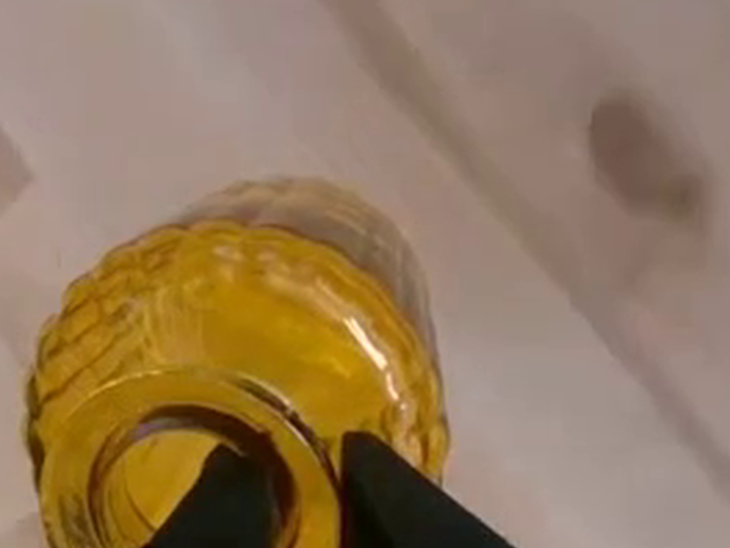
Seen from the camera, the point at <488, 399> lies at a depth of 230 millimeters.
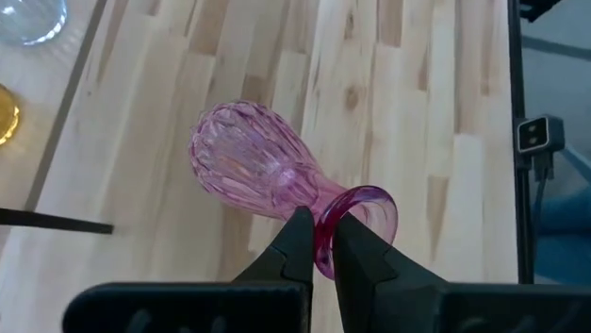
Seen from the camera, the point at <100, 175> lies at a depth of 368 millimeters.
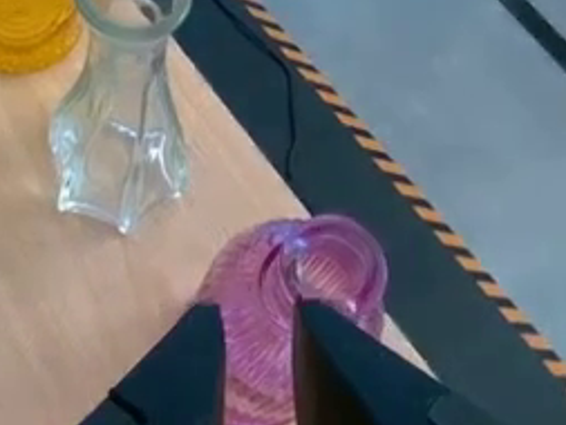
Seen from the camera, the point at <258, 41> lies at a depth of 1595 millimeters.
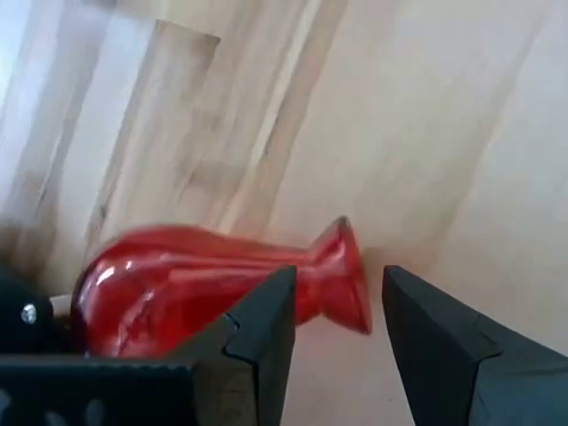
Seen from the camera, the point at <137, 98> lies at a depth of 213 millimeters.
